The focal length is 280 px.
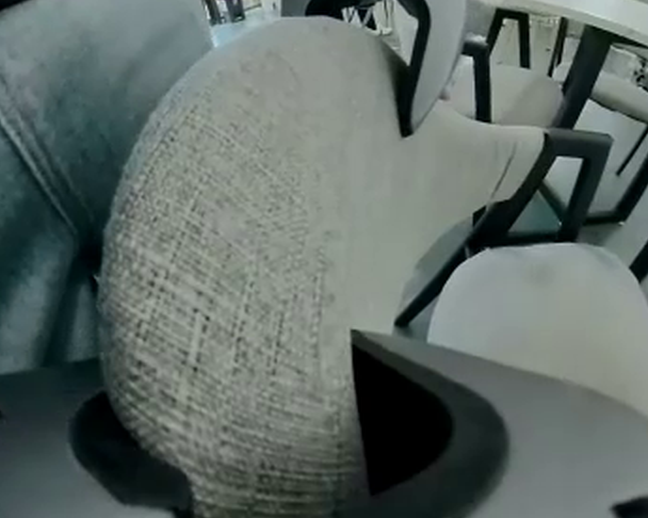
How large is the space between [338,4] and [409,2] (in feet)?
0.16

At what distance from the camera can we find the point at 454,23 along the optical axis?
0.11 meters

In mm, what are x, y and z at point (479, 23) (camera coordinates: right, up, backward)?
(566, 769, -703)

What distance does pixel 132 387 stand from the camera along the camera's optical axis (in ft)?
0.20

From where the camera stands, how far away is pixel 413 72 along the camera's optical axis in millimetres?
130

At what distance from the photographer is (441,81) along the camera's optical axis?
0.13 meters

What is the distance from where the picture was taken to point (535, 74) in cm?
68.9

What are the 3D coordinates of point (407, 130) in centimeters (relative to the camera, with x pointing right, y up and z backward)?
(5.0, 7.2, -14.9)

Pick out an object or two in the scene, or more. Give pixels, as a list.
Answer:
- seat (549,323)
- backrest (236,285)

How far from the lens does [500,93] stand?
63.2 cm

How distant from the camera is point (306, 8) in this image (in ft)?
0.42

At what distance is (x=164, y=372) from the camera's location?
6.2 centimetres
